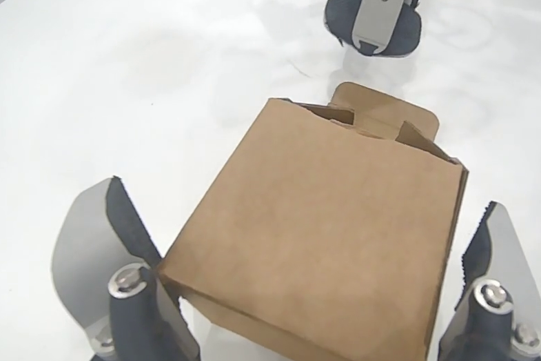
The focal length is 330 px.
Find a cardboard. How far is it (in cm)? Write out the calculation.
Position in the image: (314, 248)
Edge pixels: (222, 170), (443, 274)
Size in the image = √((443 − 222)² + (274 − 170)²) = 244 px
Real size ≈ 8.1 cm
Distance = focal length × real size ÷ size in the image = 330 × 8.1 ÷ 244 = 11.0 cm
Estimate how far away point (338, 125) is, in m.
0.130
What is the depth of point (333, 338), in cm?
8.9
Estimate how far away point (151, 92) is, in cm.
23.9
